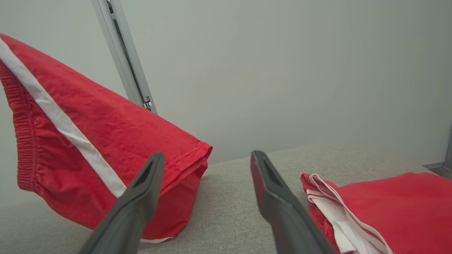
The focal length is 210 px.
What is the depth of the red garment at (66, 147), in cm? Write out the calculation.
True size ≈ 13.6 cm
Endpoints: (40, 195), (100, 86)
Size in pixels = sqrt((100 - 40)^2 + (195 - 86)^2) = 124 px
Distance = focal length * true size / size in pixels = 210 * 13.6 / 124 = 23.0 cm
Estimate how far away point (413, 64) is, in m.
0.62
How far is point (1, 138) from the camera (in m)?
0.75
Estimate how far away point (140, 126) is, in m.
0.25
